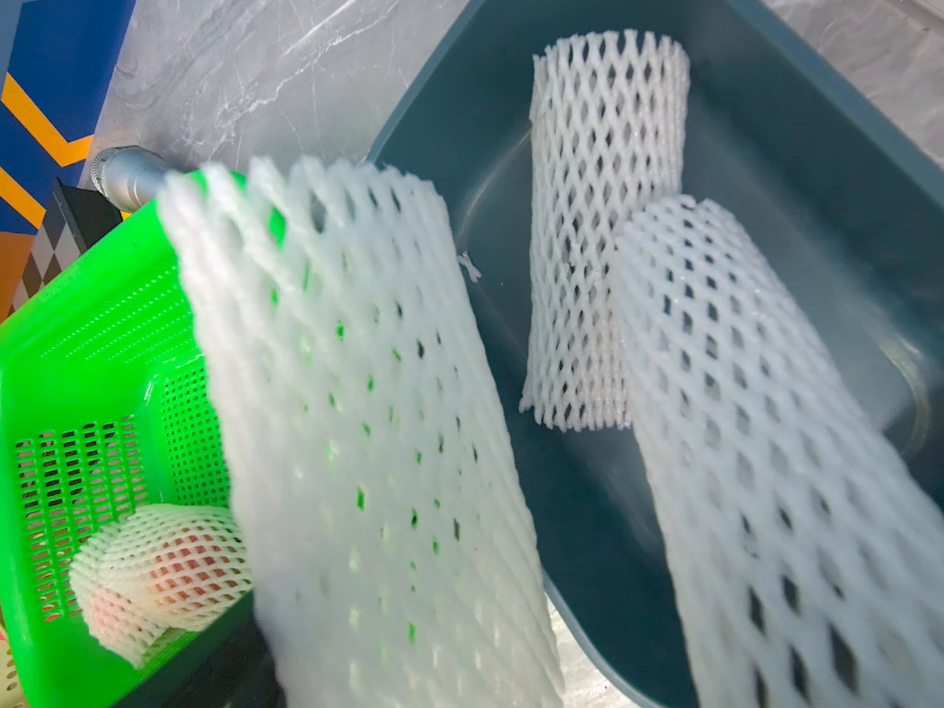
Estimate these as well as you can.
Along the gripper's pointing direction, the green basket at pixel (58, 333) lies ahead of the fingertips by 19.2 centimetres.
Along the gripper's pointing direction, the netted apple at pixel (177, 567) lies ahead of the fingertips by 11.9 centimetres.
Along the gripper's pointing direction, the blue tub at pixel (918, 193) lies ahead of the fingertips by 5.2 centimetres.
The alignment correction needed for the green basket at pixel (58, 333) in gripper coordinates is 31.5 centimetres left and 3.9 centimetres down.
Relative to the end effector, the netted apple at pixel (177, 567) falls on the left.
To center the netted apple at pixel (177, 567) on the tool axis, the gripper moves 22.4 centimetres left and 15.9 centimetres down.
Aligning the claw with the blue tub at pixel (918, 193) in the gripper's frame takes 10.1 centimetres right and 6.9 centimetres up.
